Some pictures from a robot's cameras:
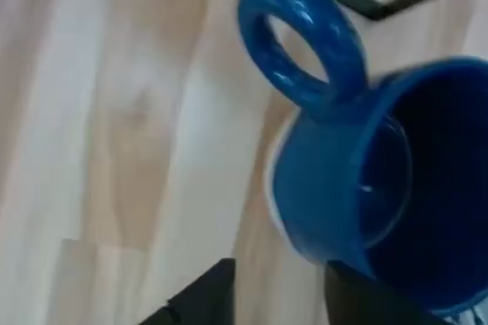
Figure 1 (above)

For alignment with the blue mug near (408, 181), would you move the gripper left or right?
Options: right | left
right
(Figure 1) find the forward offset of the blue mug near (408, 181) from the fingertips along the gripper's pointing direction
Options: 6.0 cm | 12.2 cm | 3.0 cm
12.2 cm
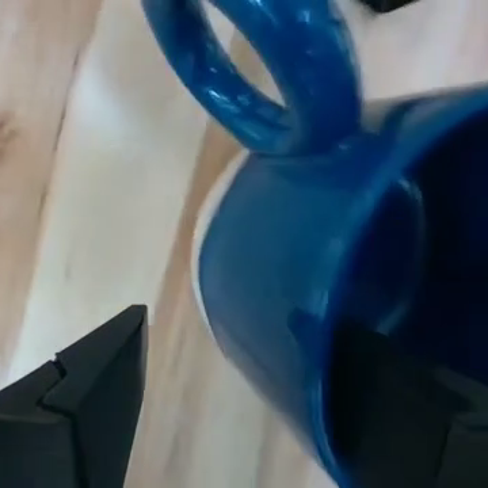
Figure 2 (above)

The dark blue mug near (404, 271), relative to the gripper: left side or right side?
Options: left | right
right
